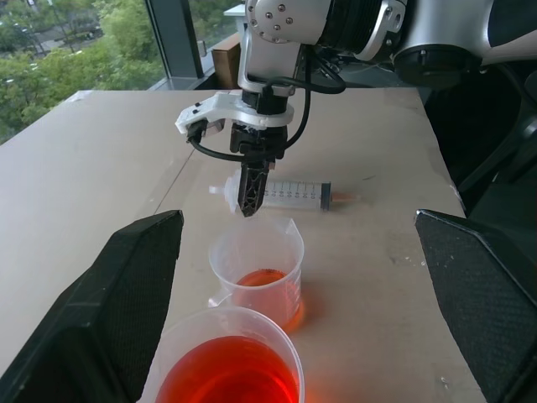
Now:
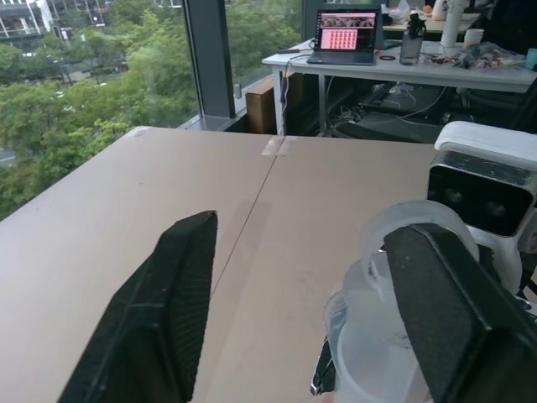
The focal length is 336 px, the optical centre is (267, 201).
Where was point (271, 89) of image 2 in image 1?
[238, 44]
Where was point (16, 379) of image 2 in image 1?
out of view
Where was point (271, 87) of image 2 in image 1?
[238, 42]
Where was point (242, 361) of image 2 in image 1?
hidden
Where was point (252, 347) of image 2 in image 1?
hidden
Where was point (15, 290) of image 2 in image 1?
out of view
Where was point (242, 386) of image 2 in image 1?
hidden
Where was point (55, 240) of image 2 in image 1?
out of view
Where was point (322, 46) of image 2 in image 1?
out of view
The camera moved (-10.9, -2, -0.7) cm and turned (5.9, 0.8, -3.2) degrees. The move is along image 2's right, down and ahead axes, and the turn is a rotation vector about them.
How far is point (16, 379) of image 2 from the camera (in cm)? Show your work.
In image 1: out of view, so can't triangulate
Depth ~ 30.8 cm
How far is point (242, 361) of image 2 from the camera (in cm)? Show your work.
In image 1: hidden, so can't triangulate
Depth ~ 31.4 cm
